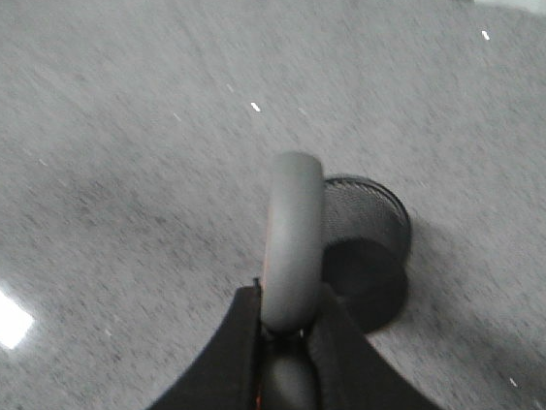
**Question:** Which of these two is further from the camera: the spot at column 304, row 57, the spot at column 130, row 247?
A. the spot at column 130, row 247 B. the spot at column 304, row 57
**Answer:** B.

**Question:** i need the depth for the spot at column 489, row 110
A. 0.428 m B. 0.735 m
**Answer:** A.

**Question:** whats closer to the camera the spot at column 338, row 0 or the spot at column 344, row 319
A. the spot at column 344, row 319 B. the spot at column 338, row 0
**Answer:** A.

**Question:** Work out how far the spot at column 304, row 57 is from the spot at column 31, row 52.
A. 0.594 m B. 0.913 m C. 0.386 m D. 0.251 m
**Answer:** C.

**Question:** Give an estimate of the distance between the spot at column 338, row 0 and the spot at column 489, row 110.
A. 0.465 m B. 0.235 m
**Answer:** B.

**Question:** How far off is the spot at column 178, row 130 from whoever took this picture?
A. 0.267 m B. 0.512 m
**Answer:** B.

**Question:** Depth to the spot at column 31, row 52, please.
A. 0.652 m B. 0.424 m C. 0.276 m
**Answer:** A.

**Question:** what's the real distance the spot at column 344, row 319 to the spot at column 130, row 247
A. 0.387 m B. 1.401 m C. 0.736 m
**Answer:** A.

